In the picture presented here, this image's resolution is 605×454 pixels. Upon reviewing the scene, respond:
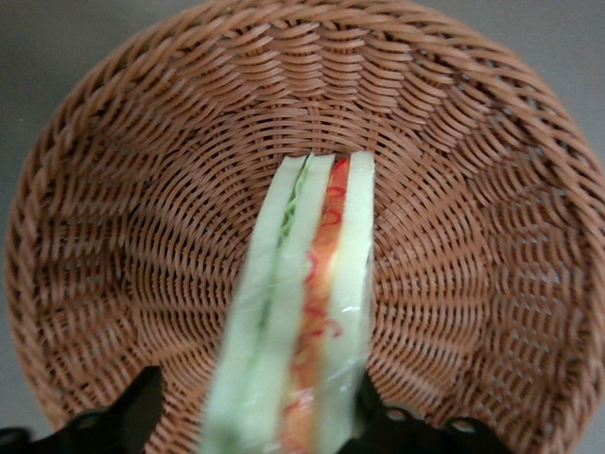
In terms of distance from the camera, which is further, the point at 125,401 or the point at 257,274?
the point at 257,274

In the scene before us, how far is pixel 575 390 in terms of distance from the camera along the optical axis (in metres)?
0.175

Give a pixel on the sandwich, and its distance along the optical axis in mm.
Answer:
(313, 284), 146 mm

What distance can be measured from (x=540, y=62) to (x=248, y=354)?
0.685 feet

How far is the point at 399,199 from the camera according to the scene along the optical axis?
20.3 centimetres

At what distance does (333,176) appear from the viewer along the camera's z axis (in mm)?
176

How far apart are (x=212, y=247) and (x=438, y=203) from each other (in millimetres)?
131

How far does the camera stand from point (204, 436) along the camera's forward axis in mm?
133

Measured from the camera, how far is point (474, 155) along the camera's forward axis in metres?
0.184

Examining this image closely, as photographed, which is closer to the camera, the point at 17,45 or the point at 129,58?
the point at 129,58

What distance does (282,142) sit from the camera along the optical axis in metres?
0.201

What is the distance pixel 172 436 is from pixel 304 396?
0.142 m

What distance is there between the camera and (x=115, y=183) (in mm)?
195

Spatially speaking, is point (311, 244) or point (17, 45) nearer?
point (311, 244)

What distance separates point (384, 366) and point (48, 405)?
186 mm

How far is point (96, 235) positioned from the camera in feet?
0.661

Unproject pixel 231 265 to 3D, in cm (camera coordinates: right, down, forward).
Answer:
(-4.4, 2.0, 21.7)

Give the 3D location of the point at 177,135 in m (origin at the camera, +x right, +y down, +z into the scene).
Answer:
(-0.068, -0.051, 0.195)
